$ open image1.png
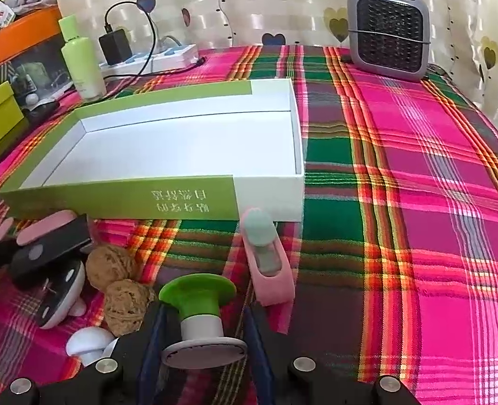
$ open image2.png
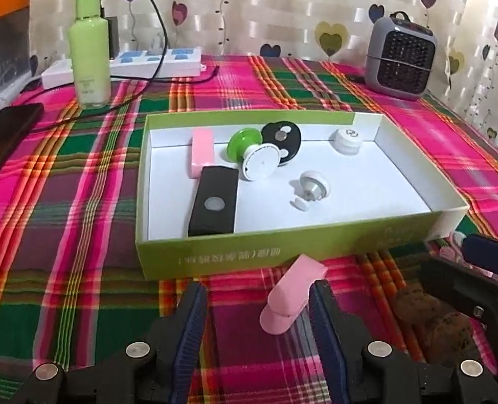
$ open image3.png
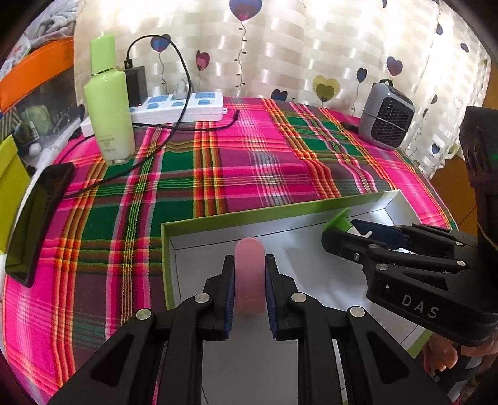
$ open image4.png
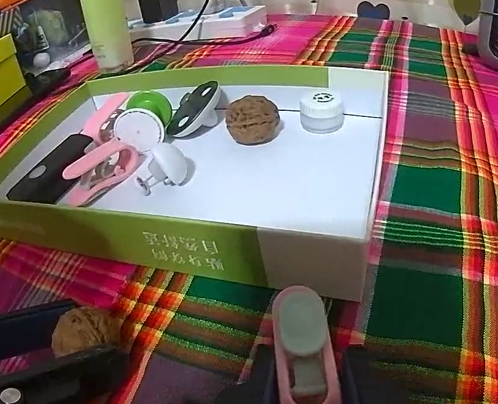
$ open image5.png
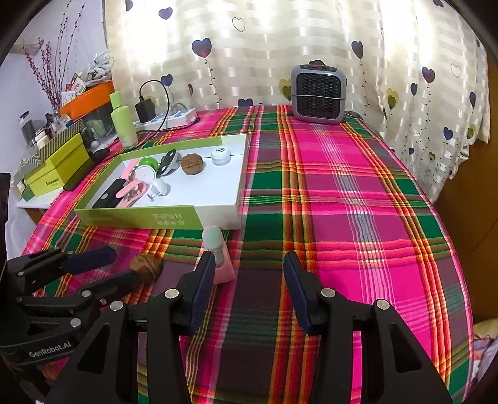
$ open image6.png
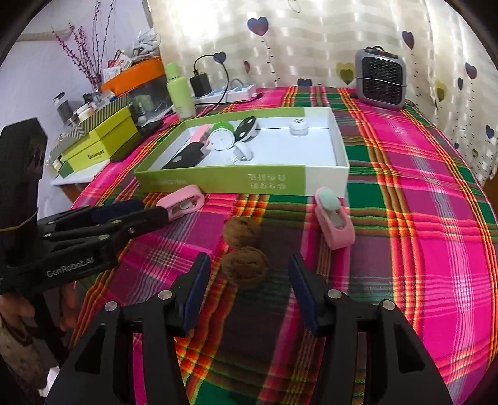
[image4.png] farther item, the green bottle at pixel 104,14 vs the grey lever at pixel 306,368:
green bottle
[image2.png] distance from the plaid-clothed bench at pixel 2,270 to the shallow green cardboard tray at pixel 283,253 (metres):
0.192
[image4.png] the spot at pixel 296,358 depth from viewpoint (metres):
0.103
